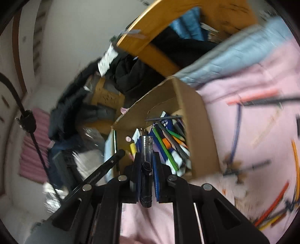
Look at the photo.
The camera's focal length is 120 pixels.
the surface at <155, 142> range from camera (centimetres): 30.2
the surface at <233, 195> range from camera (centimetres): 14.5
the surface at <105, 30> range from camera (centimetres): 131.1
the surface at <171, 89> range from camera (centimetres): 23.6
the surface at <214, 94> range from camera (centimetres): 22.3
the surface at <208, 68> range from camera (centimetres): 19.3
